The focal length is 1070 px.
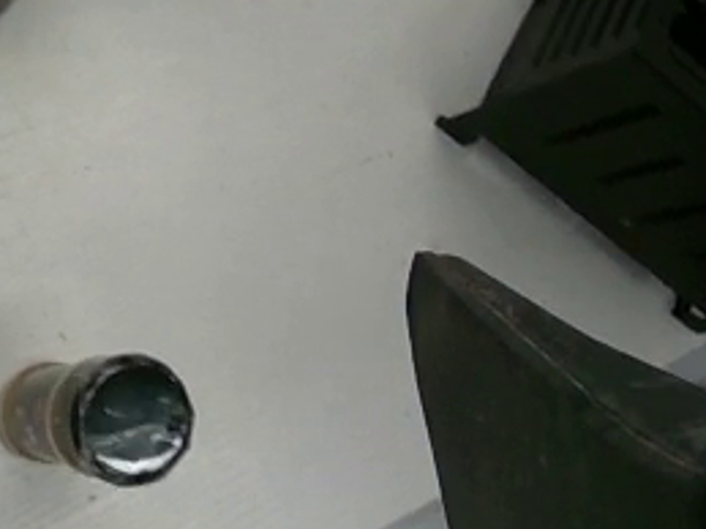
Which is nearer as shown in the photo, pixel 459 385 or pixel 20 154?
pixel 459 385

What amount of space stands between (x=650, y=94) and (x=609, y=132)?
3.7 centimetres

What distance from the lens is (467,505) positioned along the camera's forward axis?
5.25 inches

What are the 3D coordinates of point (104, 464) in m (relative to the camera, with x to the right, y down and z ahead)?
(-0.076, 0.062, 0.329)

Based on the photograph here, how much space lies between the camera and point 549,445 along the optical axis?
0.351 ft

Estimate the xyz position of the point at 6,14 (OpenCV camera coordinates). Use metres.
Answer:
(-0.146, -0.105, 0.432)

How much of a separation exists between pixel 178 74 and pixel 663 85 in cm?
20.0

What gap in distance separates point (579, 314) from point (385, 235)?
4.64 inches

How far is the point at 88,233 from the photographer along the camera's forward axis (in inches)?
17.39

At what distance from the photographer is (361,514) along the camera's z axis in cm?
49.5

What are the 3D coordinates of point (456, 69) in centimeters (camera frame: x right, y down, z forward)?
(5.1, -9.9, 55.2)

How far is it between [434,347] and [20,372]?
0.309 metres

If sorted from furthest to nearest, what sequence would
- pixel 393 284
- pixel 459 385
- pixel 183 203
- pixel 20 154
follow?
pixel 393 284 > pixel 183 203 > pixel 20 154 > pixel 459 385

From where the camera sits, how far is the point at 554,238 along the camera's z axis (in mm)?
571

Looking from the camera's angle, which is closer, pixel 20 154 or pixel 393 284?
pixel 20 154

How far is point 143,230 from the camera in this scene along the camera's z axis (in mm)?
455

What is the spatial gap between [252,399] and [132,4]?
182 mm

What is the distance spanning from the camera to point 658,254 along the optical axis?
22.18 inches

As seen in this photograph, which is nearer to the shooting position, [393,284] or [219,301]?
[219,301]

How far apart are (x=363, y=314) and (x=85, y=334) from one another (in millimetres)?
134

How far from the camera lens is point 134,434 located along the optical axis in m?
0.334

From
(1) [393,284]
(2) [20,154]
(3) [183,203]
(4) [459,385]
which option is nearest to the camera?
(4) [459,385]

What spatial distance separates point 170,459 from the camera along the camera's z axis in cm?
34.0
